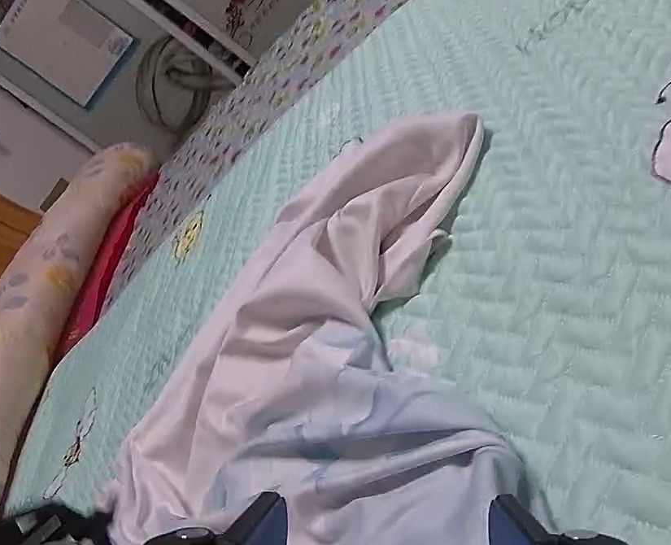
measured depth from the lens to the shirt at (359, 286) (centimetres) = 38
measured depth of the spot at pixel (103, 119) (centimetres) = 262
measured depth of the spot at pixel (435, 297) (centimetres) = 35
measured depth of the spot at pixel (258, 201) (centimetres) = 76
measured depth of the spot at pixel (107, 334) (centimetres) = 105
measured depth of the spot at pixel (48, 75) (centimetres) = 246
